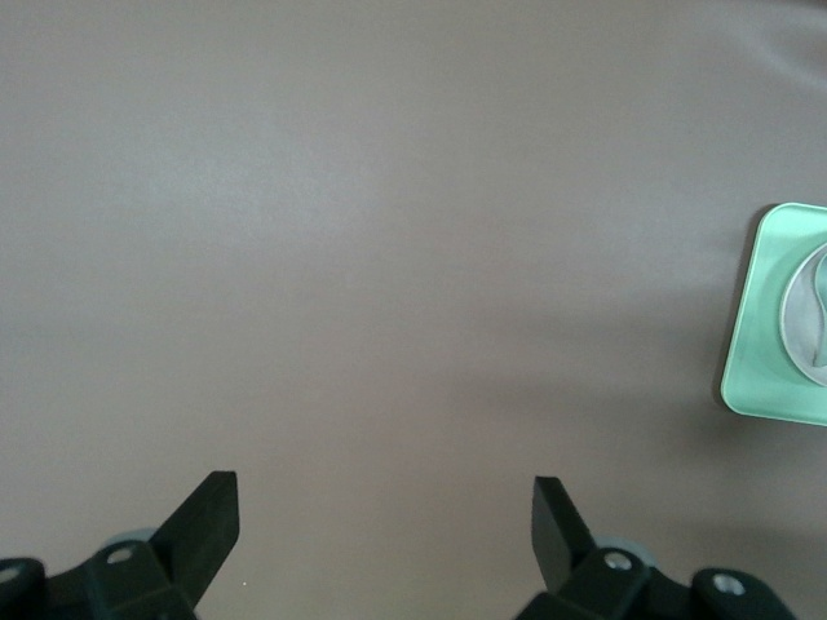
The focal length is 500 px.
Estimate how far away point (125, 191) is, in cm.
59.6
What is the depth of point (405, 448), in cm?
63.9
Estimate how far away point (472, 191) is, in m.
0.60
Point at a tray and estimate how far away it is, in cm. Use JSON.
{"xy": [756, 336], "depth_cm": 62.1}
